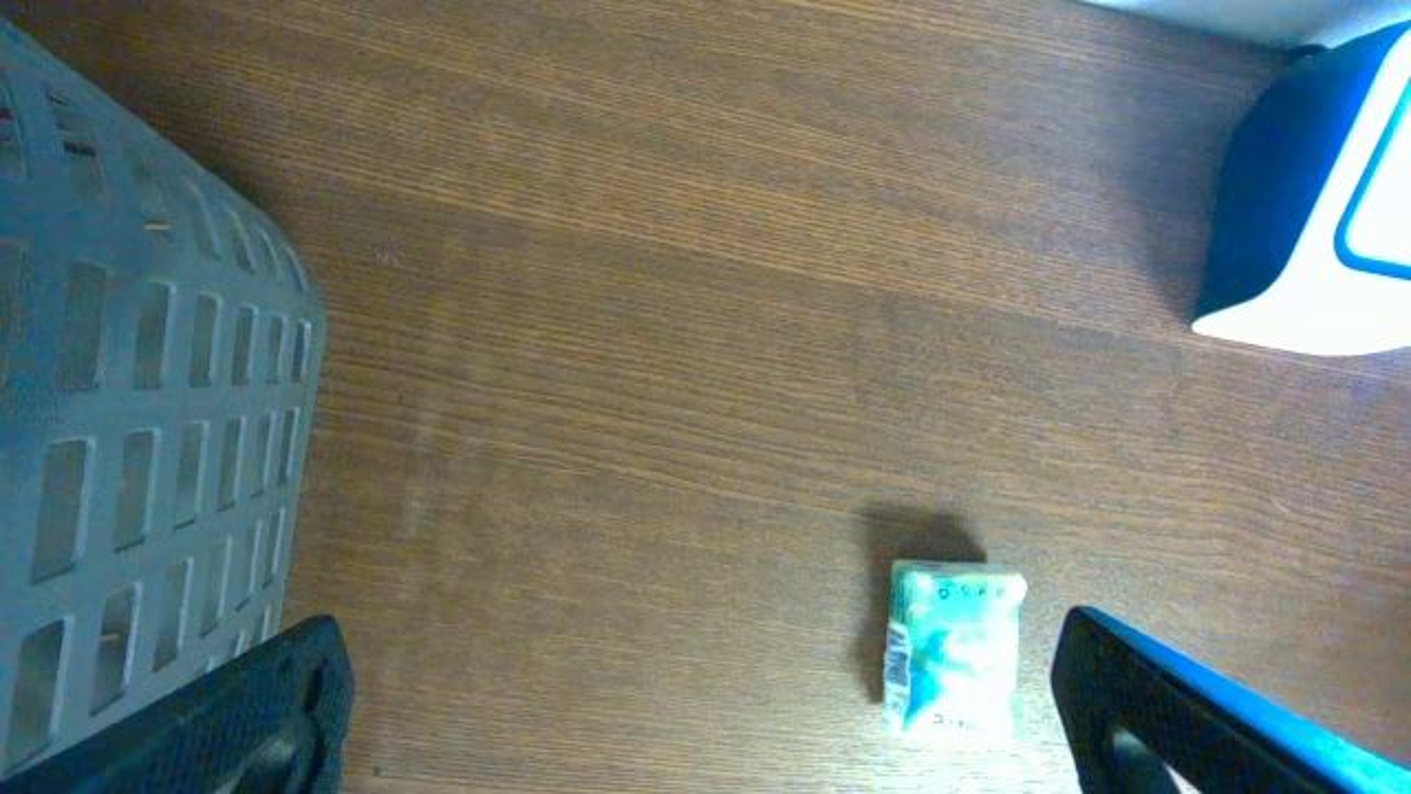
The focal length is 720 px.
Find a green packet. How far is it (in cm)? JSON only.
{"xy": [953, 620], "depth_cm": 29.9}
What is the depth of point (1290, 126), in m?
0.299
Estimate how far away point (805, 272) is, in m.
0.325
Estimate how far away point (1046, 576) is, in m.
0.338
